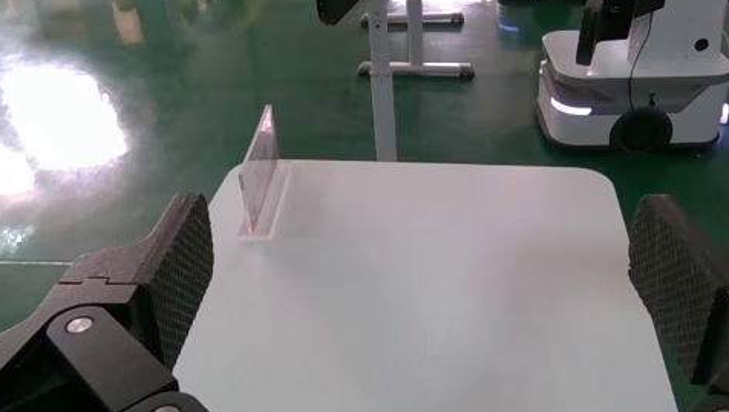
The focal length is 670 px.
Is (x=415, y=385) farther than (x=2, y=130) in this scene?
No

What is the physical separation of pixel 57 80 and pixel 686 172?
7.085 ft

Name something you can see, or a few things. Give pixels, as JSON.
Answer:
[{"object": "clear acrylic stand", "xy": [261, 175]}]

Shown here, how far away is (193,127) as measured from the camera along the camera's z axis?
2.198 meters

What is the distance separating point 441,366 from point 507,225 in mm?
244

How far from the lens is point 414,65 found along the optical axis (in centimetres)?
224.3

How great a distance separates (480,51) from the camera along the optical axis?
244.0 cm

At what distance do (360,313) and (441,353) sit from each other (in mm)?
98

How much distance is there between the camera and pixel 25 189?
1.937 meters

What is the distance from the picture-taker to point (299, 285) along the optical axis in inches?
29.55

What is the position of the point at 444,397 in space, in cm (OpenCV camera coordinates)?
(7.7, 18.1, 63.6)

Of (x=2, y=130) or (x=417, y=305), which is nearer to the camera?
(x=417, y=305)

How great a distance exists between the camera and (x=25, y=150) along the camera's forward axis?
2104mm

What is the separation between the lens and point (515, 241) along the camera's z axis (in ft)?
2.685

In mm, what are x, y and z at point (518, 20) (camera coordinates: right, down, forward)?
(631, -760, 2684)

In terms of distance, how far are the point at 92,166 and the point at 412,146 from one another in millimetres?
968

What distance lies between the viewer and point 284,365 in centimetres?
66.3

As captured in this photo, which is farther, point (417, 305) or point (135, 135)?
point (135, 135)
